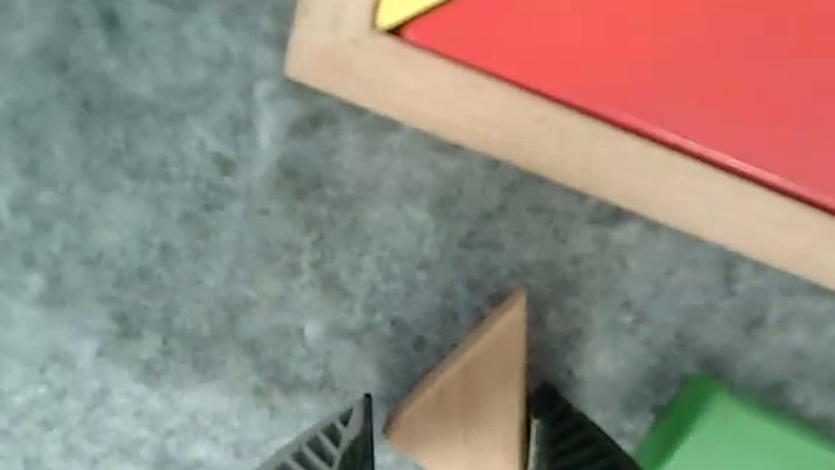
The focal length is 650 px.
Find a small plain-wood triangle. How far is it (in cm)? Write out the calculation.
Location: (467, 420)
Opposite edges: (393, 416), (526, 416)
Apparent size = 526 - 393 = 133 px
Physical size ≈ 2.6 cm
Depth = focal length * physical size / apparent size = 650 * 2.6 / 133 = 12.7 cm
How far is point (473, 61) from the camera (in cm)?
9.7
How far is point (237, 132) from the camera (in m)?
0.111
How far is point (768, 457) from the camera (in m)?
0.124
